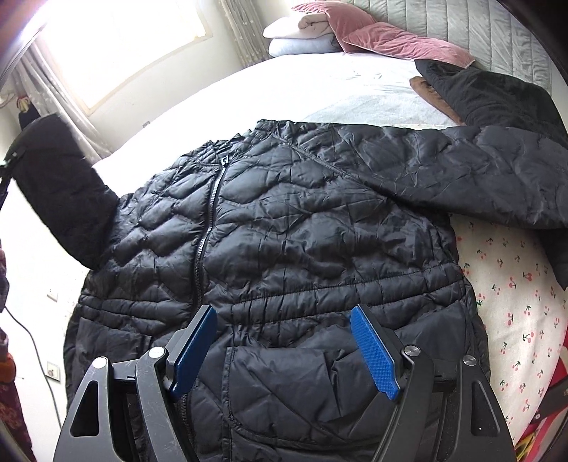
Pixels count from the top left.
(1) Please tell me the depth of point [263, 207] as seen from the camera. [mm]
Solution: 265
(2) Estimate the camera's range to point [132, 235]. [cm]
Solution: 31.1
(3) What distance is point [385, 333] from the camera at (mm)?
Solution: 84
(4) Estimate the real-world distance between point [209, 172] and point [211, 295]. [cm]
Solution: 23.5
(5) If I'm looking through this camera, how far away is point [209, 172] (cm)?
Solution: 35.8
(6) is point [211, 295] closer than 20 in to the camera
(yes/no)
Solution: Yes
